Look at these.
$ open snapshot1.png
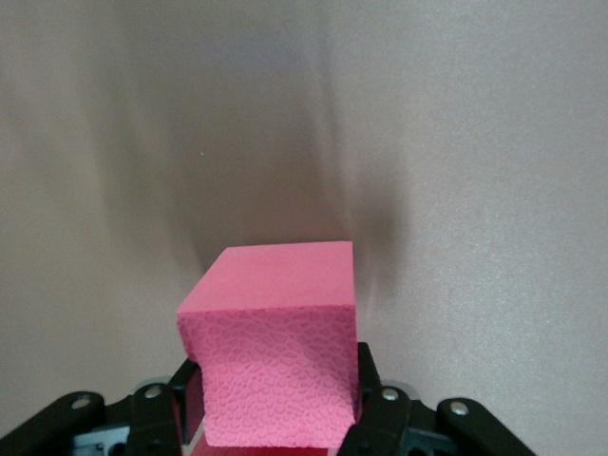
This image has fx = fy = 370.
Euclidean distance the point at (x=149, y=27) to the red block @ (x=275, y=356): 15.2 centimetres.
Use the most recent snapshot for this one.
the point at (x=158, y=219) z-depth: 18.7 centimetres.
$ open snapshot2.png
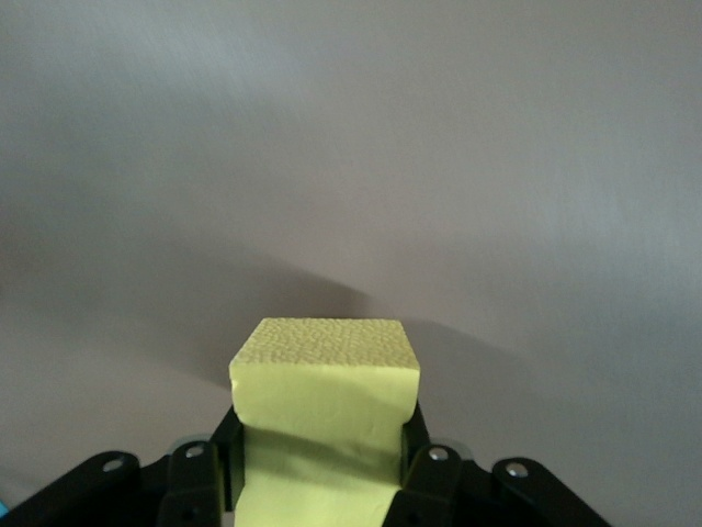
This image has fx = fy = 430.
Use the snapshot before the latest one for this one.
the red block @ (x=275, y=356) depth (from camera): 12.4 centimetres.
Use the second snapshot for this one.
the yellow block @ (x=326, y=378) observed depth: 13.1 centimetres.
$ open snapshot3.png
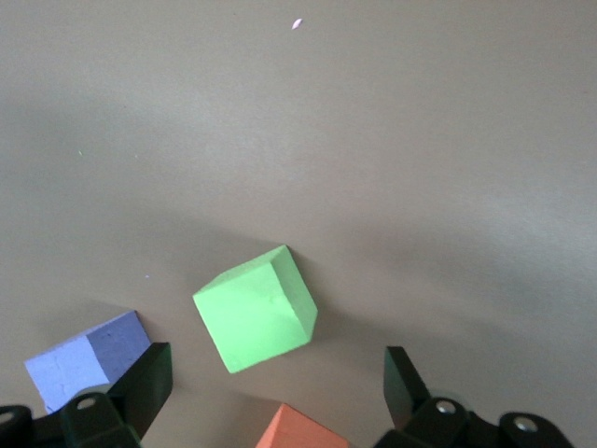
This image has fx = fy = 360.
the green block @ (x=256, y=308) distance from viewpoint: 23.6 centimetres.
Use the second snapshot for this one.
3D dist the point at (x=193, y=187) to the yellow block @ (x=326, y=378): 13.1 centimetres.
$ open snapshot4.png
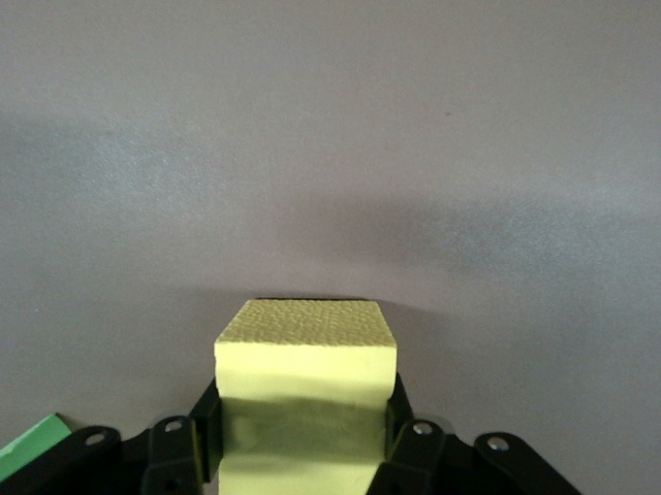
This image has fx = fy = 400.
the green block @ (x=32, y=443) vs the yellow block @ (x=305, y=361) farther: The green block.
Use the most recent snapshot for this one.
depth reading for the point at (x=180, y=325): 19.3 centimetres.
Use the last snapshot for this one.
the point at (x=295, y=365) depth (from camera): 13.0 centimetres.
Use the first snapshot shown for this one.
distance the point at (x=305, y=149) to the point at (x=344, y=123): 2.0 centimetres.
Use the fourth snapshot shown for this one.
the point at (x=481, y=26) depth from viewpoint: 17.7 centimetres.
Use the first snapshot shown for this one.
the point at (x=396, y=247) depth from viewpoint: 16.7 centimetres.
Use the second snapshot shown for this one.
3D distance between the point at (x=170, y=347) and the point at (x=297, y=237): 9.6 centimetres.
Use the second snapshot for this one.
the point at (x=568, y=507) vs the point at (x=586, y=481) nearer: The point at (x=568, y=507).
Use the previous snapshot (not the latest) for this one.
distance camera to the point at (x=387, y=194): 27.5 centimetres.
